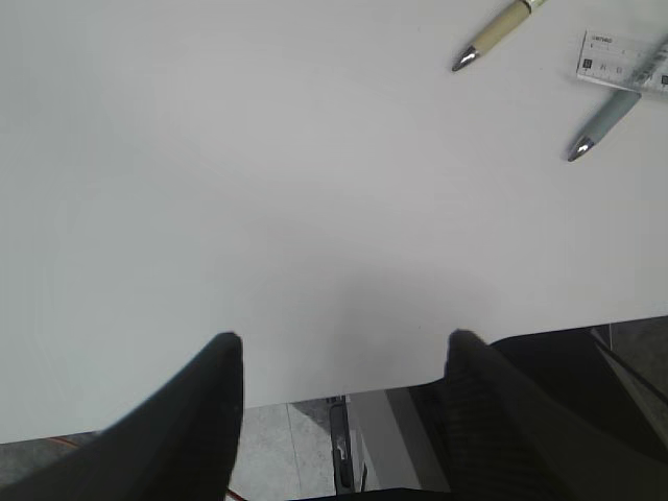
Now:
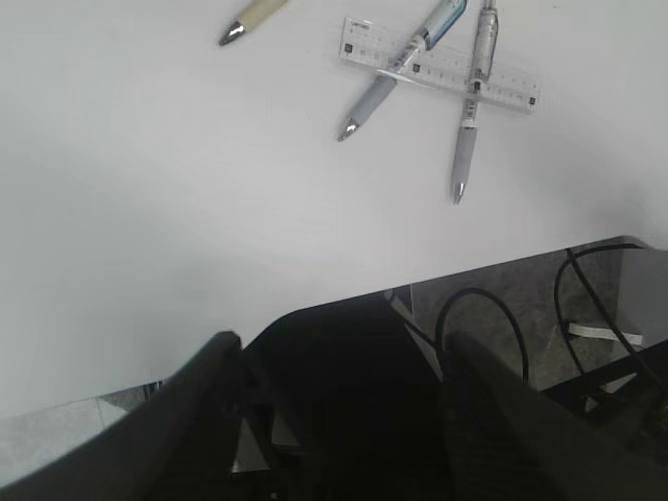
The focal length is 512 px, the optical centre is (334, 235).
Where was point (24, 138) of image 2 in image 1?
[282, 163]
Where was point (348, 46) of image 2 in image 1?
[587, 61]
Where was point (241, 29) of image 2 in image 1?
[474, 55]
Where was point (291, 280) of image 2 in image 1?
[510, 303]
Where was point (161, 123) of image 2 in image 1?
[394, 147]
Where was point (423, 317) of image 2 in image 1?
[621, 352]
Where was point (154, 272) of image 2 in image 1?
[379, 286]
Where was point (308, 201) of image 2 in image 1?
[532, 224]
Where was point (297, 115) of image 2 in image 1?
[526, 135]
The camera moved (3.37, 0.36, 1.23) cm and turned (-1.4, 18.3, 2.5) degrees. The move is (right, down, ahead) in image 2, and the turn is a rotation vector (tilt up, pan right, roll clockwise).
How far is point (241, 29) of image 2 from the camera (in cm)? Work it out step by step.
Match in image 1: (474, 55)
Lens distortion: small
Without the rotation = (474, 55) rotated by (1.4, -18.3, -2.5) degrees = (300, 44)
Parallax in x = 300 − 241 = 59 px
Pixels from centre = 300 − 334 = -34 px
Depth = (focal length × move right − pixels from centre × move ahead) / parallax = (512 × 3.37 − (-34) × 1.23) / 59 = (1725.44 − (-41.82)) / 59 = 1767.26 / 59 = 30.0 cm
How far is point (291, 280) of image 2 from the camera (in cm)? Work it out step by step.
Match in image 1: (510, 303)
Lens distortion: small
Without the rotation = (510, 303) rotated by (1.4, -18.3, -2.5) degrees = (342, 283)
Parallax in x = 342 − 291 = 51 px
Pixels from centre = 342 − 334 = 8 px
Depth = (focal length × move right − pixels from centre × move ahead) / parallax = (512 × 3.37 − 8 × 1.23) / 51 = (1725.44 − 9.84) / 51 = 1715.6 / 51 = 33.6 cm
